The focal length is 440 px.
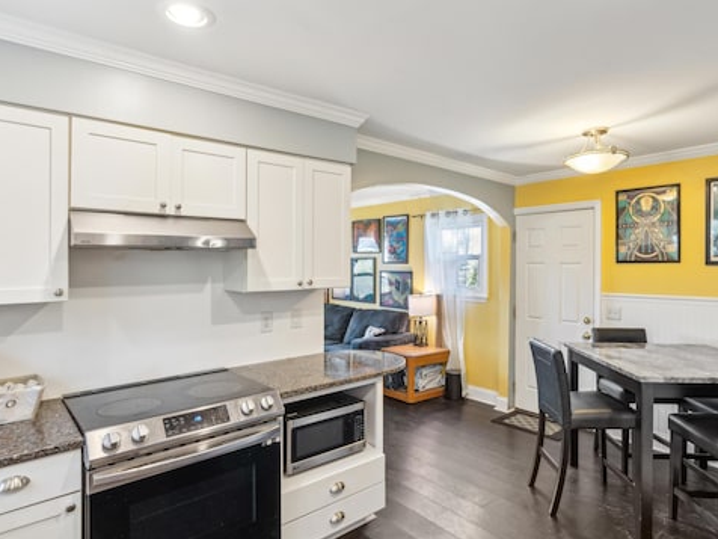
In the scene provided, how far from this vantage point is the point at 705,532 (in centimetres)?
248

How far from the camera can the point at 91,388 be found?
2235mm

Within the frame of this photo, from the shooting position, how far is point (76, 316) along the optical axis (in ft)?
7.24

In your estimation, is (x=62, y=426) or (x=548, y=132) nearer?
(x=62, y=426)

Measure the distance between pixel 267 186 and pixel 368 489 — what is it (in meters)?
1.82

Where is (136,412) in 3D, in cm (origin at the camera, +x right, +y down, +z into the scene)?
(-90, 58, 188)

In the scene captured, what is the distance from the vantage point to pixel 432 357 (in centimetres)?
504

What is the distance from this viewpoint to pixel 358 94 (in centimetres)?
253

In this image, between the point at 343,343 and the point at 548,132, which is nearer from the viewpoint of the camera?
the point at 548,132

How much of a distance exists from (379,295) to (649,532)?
4.26 m

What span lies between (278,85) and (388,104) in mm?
667

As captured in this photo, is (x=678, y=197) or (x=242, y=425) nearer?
(x=242, y=425)

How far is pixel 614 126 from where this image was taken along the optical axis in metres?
2.98

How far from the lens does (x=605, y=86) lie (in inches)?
92.0

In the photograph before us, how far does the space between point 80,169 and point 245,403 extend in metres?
1.25

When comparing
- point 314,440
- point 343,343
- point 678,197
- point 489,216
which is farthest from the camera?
point 343,343

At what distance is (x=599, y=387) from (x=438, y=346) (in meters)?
2.27

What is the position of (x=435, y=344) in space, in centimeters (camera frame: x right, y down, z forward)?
(96, 93, 549)

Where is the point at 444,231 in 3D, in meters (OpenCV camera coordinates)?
(1.06, -0.47, 5.41)

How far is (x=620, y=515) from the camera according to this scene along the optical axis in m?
2.66

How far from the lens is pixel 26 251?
190 centimetres

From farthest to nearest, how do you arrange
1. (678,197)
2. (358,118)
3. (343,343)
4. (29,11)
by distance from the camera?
(343,343) → (678,197) → (358,118) → (29,11)

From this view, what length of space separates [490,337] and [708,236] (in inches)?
90.1
